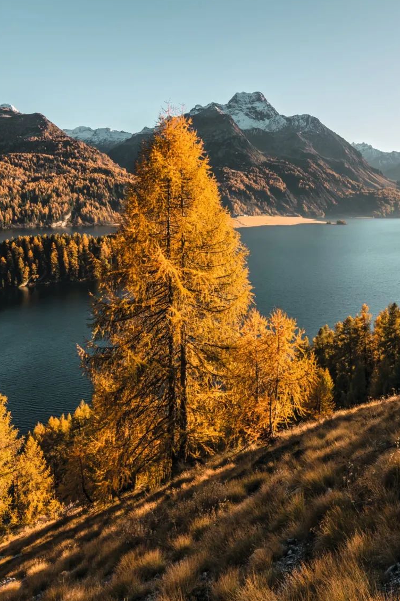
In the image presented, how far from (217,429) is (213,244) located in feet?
23.8

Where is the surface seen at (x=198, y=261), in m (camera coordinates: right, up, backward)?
(-0.08, 1.40, -13.15)

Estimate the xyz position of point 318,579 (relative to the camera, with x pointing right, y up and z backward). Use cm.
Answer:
(141, -331, -450)

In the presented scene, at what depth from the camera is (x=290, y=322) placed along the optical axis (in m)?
18.2

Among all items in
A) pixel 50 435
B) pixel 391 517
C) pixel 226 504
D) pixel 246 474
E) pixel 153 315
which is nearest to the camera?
pixel 391 517

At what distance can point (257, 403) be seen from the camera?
1780 centimetres

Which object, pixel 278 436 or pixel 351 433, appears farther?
pixel 278 436

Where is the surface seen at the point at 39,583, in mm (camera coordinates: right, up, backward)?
(-4007, -7013, -9292)

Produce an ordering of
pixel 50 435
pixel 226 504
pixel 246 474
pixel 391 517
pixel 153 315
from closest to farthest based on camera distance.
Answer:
pixel 391 517 → pixel 226 504 → pixel 246 474 → pixel 153 315 → pixel 50 435

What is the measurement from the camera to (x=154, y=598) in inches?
242

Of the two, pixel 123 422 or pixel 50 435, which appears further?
pixel 50 435

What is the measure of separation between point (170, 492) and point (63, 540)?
447cm

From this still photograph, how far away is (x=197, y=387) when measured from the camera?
13682 millimetres

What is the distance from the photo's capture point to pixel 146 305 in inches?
490

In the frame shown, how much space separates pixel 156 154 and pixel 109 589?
11.4 m

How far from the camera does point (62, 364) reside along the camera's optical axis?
66.3 m

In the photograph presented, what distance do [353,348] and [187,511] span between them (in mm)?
44745

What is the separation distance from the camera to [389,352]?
44.5 metres

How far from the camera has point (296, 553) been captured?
5834 mm

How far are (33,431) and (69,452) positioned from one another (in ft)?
58.6

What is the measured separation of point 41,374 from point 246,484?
60157mm

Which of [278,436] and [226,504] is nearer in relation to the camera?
[226,504]

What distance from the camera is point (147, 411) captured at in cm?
1353
